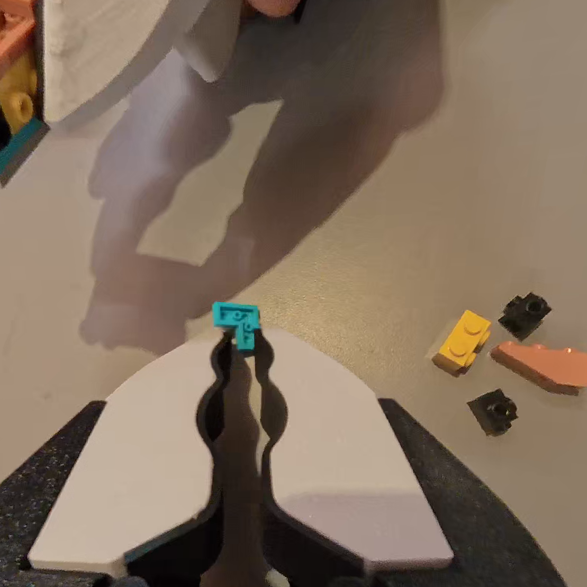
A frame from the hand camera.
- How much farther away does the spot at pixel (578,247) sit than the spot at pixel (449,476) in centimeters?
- About 7.7 centimeters
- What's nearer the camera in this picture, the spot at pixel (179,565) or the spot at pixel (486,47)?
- The spot at pixel (179,565)
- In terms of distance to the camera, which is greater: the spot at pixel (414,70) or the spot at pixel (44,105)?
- The spot at pixel (414,70)
